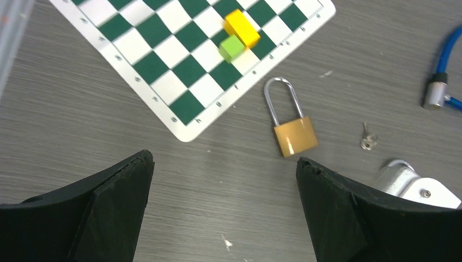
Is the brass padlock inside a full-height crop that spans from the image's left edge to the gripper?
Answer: no
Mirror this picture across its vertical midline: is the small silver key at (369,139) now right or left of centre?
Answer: left
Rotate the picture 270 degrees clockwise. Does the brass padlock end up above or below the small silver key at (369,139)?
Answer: below
